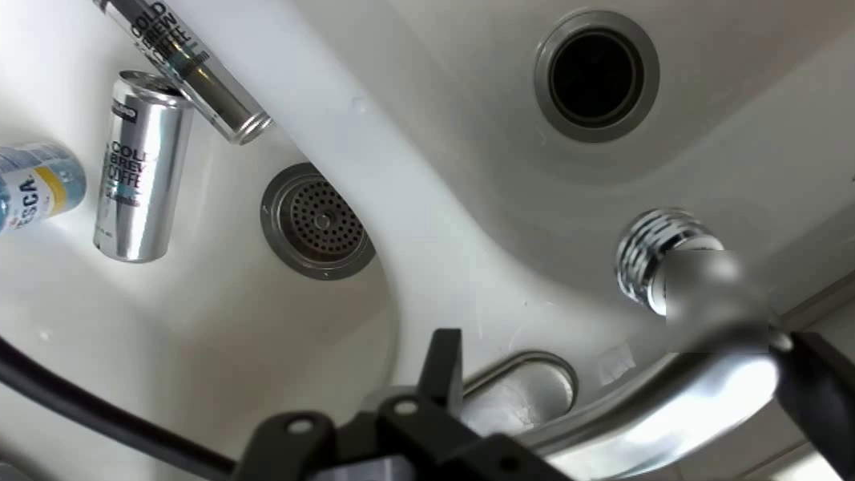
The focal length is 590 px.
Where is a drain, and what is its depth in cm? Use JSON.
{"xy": [314, 232], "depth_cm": 57.7}
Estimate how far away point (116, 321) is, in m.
0.549
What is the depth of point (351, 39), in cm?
35.5
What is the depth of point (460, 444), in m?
0.098
